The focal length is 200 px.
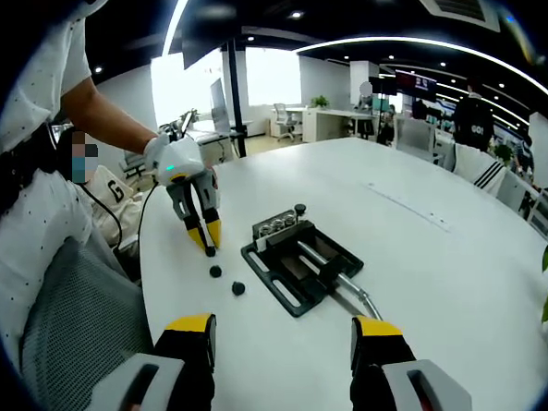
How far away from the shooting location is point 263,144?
410.4cm

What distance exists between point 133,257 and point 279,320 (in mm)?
828

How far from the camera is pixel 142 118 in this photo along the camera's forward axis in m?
3.162

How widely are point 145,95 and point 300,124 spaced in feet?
11.496

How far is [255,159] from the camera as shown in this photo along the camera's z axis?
75.9 centimetres

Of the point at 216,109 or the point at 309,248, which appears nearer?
the point at 309,248

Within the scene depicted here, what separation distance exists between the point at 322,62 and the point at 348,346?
6220 millimetres

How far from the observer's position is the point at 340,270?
0.728ft

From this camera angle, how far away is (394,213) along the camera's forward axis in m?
0.390

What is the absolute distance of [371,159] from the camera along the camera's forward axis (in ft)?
2.379

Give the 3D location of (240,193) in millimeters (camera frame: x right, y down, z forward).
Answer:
(-87, -32, 512)

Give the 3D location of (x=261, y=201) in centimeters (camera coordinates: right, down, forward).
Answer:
(-3.0, -0.9, 46.4)

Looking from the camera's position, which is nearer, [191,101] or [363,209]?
[363,209]

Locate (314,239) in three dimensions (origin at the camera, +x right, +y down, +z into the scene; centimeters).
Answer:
(6.3, 5.3, 29.7)

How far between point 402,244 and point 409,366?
1.085 ft

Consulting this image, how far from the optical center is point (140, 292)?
10.03 inches

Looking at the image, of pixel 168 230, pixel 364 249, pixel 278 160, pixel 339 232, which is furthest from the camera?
pixel 278 160

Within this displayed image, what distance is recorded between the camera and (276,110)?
4.184 m

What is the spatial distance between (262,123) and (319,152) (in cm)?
432.8

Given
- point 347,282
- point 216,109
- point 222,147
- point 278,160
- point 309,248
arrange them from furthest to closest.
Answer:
1. point 222,147
2. point 216,109
3. point 278,160
4. point 309,248
5. point 347,282

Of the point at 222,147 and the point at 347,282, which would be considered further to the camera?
the point at 222,147

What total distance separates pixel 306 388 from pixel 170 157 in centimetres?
33.0

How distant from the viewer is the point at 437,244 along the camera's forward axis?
291mm
